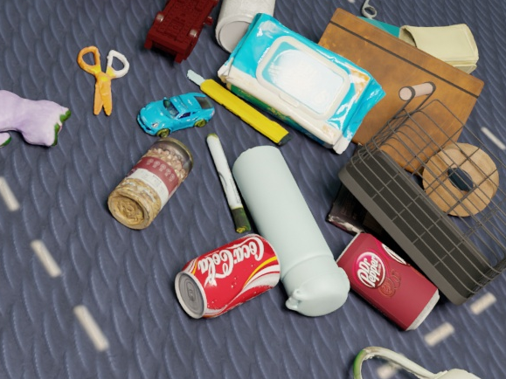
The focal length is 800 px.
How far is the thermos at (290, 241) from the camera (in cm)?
92.8
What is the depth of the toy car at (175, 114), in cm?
102.9
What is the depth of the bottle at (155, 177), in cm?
91.8
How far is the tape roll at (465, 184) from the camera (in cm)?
106.2
